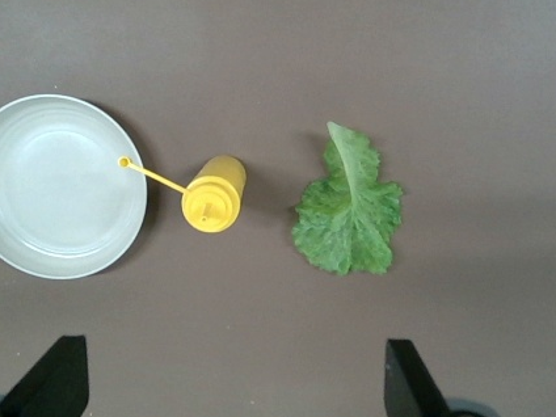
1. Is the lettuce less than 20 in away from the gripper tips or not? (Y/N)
Y
